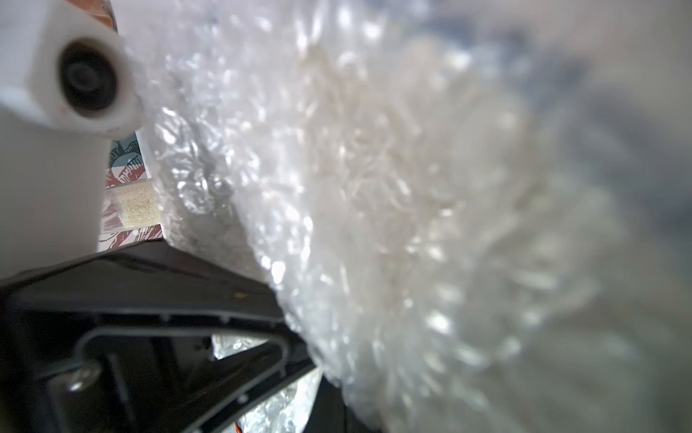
The z-distance from the camera to pixel (x=243, y=298) is 75mm.
The z-distance from the camera to pixel (x=96, y=111) is 78mm.
The z-distance from the camera to pixel (x=76, y=192) is 85mm.
